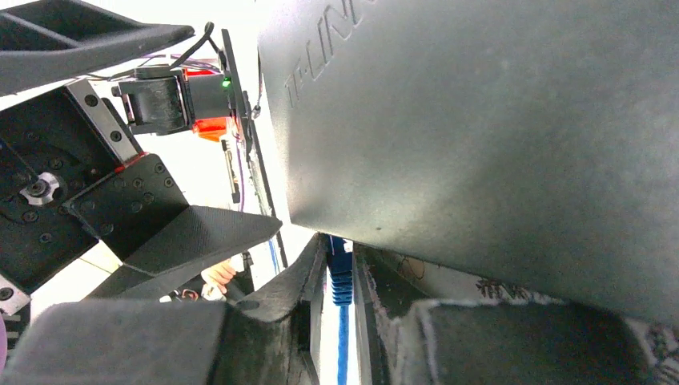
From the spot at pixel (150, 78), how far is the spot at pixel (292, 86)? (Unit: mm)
Around 408mm
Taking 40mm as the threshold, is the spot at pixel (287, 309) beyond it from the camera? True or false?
True
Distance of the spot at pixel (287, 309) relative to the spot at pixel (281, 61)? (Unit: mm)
Around 101mm
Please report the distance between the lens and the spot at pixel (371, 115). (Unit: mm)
Around 91mm
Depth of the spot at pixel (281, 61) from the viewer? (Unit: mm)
Around 131mm
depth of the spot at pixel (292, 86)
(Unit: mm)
Around 126mm
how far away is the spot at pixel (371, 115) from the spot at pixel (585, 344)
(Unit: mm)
Around 71mm
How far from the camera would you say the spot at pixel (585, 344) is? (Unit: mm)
Around 31mm
